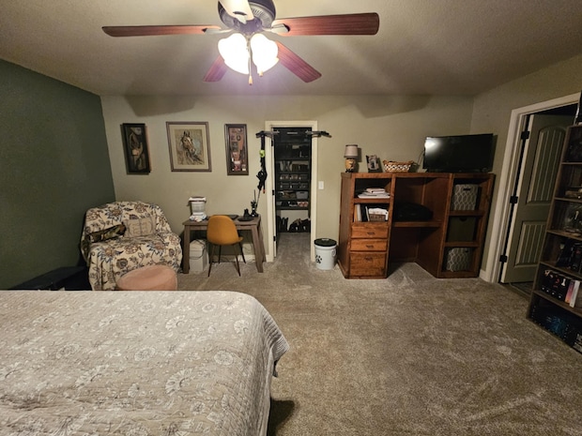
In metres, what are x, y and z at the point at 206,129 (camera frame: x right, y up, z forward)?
(-1.16, 1.23, 3.27)

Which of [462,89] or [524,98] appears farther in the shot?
[462,89]

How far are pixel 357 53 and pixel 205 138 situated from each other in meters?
2.21

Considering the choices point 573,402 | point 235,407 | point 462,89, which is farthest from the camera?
point 462,89

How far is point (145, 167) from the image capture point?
336cm

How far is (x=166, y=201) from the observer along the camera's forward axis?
349 cm

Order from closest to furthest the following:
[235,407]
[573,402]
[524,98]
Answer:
1. [235,407]
2. [573,402]
3. [524,98]

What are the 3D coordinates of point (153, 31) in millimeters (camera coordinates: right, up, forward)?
(-696, 947, 1196)

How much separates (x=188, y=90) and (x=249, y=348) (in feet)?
10.2

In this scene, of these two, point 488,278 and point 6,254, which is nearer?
point 6,254

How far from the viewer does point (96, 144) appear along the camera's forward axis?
3.10m

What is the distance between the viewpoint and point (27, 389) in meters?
0.77

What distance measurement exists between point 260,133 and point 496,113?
2.93 metres

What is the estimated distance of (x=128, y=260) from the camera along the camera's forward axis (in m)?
2.61

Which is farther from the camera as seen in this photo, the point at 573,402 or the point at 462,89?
the point at 462,89

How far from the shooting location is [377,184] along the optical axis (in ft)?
10.8

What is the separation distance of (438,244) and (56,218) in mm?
4494

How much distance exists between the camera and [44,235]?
8.05 feet

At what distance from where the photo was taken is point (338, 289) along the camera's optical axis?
2.82 meters

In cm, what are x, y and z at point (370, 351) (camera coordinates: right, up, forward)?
(64, -106, 187)

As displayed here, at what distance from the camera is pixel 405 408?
1435 millimetres

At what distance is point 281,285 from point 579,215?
286cm

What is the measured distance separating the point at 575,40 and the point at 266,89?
2.72 metres
